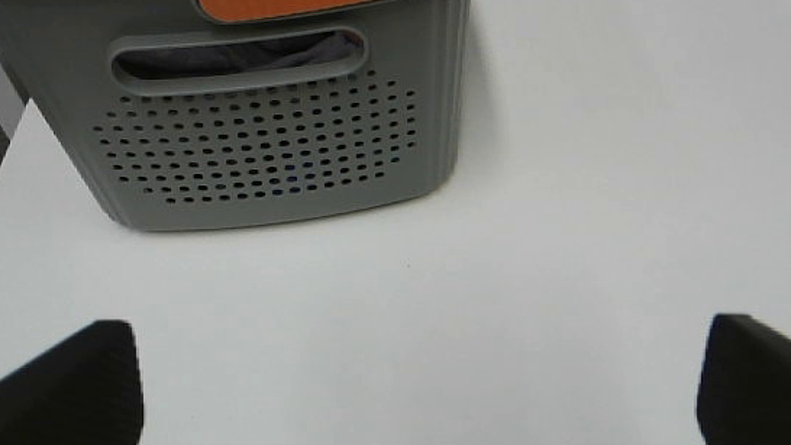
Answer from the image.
Q1. How far apart are the jaw tips and the orange-rimmed grey basket seen at [286, 147] in millimeters?
A1. 288 millimeters

